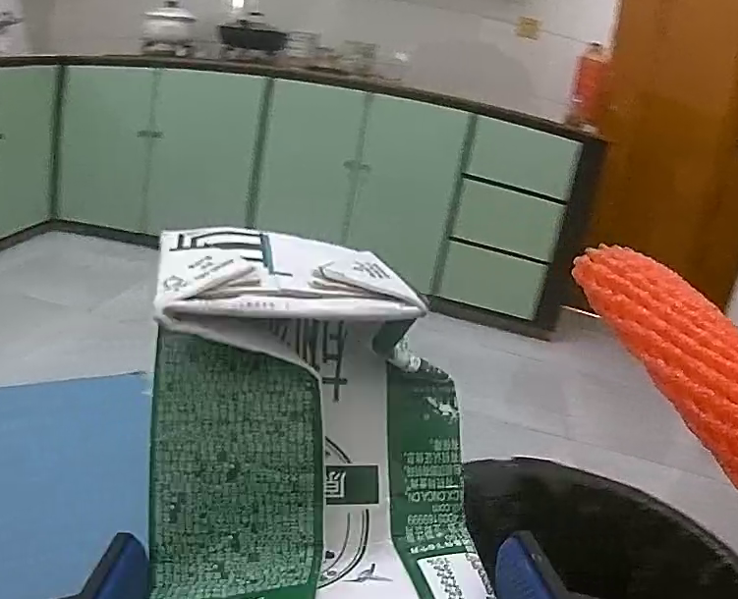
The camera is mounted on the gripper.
**Question:** what depth is point [645, 130] at
**Answer:** 2.28 m

**Question:** Need depth of point [604, 484] from the camera.
**Answer:** 0.42 m

**Question:** What distance is point [165, 207] from the camera at?
**Answer:** 2.22 m

**Question:** Looking at this photo, what's the depth of point [306, 78]?
**Answer:** 1.98 m

**Question:** Depth reading at point [482, 119]?
**Answer:** 1.91 m

**Question:** Identify the one closer to the camera: point [204, 340] or point [124, 584].
**Answer:** point [124, 584]

**Question:** Find the real distance, not the image one, between point [204, 340] and point [306, 78].
**Answer:** 2.03 m

